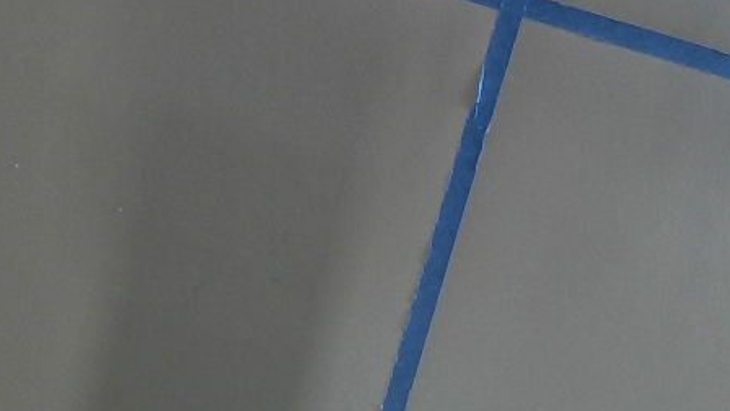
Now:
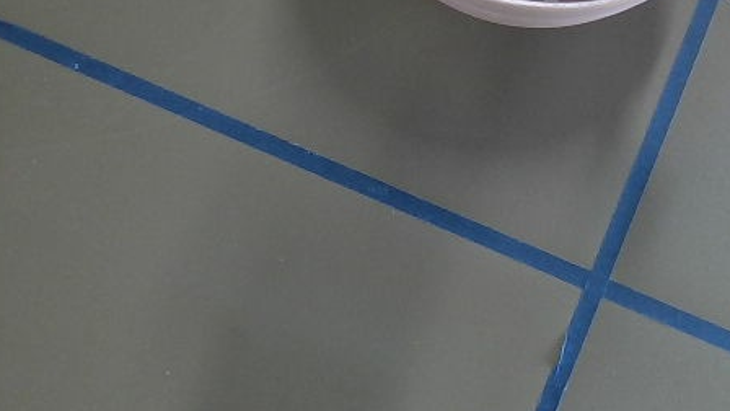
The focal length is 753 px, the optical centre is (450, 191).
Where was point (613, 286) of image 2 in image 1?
[535, 2]
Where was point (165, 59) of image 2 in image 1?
out of view
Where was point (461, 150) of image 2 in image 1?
out of view
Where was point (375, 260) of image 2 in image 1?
[240, 4]
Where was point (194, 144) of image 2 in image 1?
out of view
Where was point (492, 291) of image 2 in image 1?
[388, 25]
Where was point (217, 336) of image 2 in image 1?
[67, 117]
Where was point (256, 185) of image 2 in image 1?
out of view
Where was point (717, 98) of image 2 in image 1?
out of view
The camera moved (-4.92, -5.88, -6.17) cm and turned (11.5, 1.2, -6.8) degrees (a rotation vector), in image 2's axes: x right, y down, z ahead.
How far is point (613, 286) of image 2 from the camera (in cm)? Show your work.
Same point in image 1: (535, 2)
Lens distortion: small
With the camera's turn undone = (535, 2) rotated by (-11.5, -1.2, 6.8) degrees = (529, 167)
Parallax in y = 167 - 286 = -119 px
Pixels from centre = 167 - 191 = -24 px
Depth = (focal length * move down - pixels from centre * move ahead) / parallax = (753 * (-5.88) - (-24) * (-6.17)) / (-119) = (-4427.64 - 148.08) / (-119) = -4575.72 / (-119) = 38.5 cm
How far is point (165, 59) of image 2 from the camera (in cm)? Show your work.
Same point in image 1: out of view, so can't triangulate
Depth ≈ 39.1 cm
